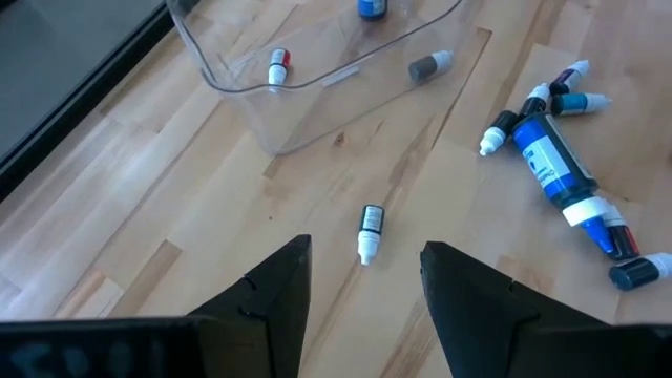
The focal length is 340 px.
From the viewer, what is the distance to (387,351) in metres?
0.254

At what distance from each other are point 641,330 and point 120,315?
343 millimetres

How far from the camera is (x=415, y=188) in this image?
30.6 cm

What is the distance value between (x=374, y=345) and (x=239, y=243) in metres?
0.142

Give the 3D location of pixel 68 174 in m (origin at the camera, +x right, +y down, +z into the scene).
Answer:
(-0.283, -0.019, 0.352)

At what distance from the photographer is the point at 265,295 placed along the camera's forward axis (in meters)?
0.066

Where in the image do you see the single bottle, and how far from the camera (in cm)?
[369,231], 27.5 cm

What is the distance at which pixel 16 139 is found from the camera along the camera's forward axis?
361 mm

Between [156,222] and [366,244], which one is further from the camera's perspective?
[156,222]

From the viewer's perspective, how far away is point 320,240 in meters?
0.295

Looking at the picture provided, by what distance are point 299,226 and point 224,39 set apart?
0.865 ft

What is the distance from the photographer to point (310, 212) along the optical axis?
307 mm

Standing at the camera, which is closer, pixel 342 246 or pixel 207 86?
pixel 342 246

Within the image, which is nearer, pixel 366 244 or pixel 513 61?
pixel 366 244

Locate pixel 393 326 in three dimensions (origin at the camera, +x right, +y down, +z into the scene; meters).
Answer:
(0.042, 0.103, 0.261)

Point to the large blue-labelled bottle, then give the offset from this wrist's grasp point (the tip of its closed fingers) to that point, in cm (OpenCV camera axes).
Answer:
(554, 167), offset (16.1, -3.9, 15.8)

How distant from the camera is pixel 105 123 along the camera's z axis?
0.377 metres

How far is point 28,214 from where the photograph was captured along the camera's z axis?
1.107 ft

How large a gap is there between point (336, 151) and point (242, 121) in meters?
0.109
